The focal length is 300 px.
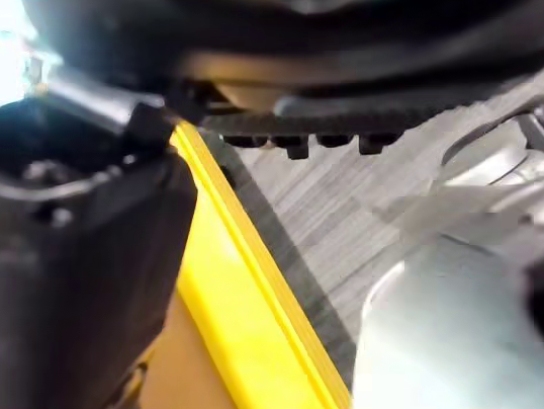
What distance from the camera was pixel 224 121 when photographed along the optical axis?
6.4 centimetres

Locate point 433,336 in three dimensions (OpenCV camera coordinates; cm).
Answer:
(4.6, 3.8, 8.8)

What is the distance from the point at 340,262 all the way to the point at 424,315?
63.0cm

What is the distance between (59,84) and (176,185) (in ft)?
0.080

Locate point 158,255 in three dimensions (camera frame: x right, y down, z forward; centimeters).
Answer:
(-2.3, 1.1, 6.4)

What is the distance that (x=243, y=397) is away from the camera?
0.561 m

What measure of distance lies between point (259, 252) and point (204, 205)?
144mm

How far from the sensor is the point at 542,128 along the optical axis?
51.0 centimetres

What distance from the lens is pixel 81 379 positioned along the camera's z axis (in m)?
0.053

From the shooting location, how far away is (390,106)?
0.063 meters

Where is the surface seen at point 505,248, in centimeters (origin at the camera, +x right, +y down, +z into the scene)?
(5.9, 1.1, 7.6)

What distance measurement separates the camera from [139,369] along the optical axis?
0.240ft

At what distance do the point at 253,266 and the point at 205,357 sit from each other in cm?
19.3

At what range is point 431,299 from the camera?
0.331 ft

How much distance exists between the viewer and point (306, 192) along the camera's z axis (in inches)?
29.75

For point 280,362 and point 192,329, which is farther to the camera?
point 192,329

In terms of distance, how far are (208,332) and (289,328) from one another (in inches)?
6.89

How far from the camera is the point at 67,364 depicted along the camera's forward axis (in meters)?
0.049

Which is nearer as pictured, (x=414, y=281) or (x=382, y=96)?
(x=382, y=96)

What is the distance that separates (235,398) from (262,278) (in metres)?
0.223

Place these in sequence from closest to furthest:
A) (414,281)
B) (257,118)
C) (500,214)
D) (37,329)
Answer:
(37,329)
(257,118)
(414,281)
(500,214)

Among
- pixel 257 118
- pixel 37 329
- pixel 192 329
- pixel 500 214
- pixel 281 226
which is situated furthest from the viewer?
pixel 281 226
